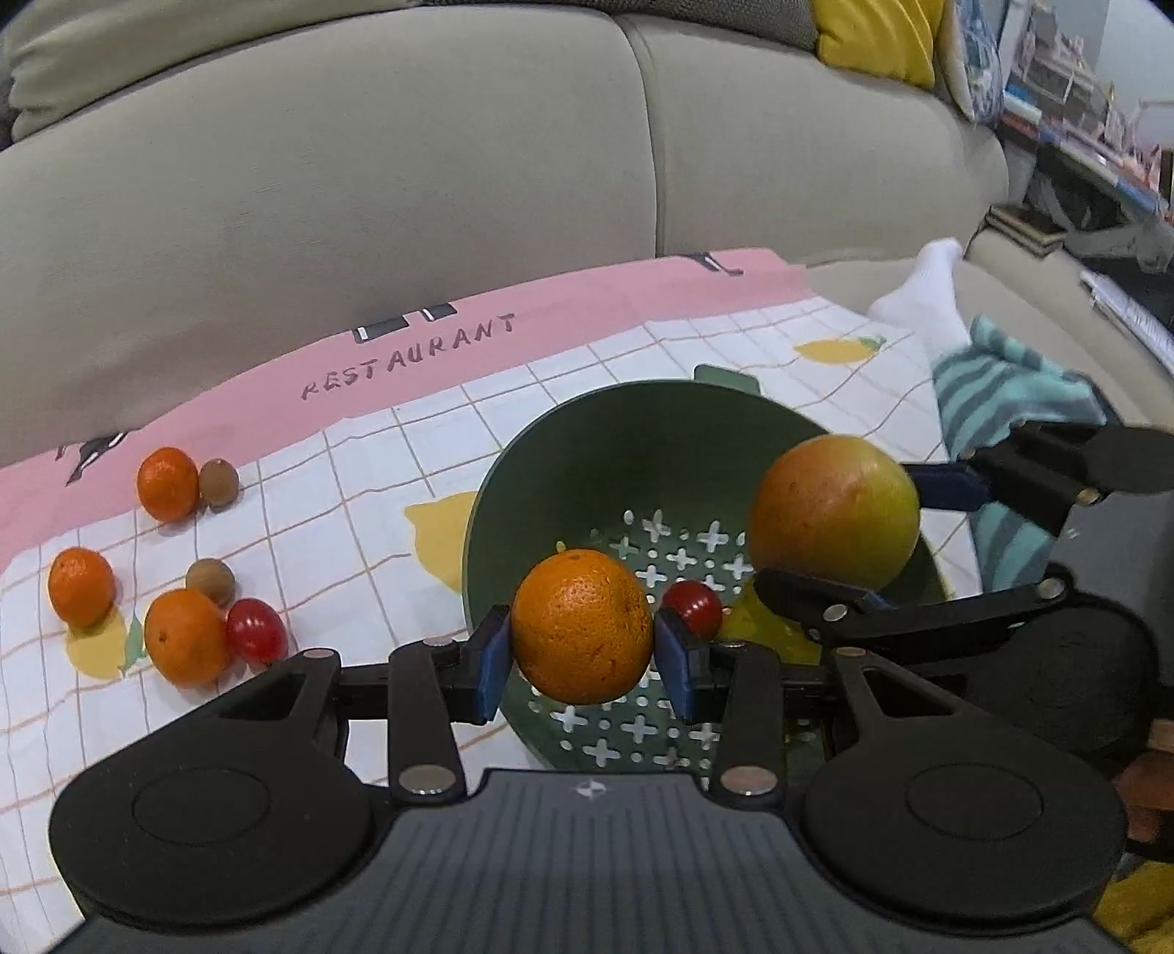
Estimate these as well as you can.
Prompt: Compared with 2 cm, is the orange @ (580, 617) narrower? (Y/N)
Response: N.

Prompt: The orange @ (580, 617) stays put while the green colander is moved to it. Is that move closer to the camera or farther from the camera?
Response: Closer.

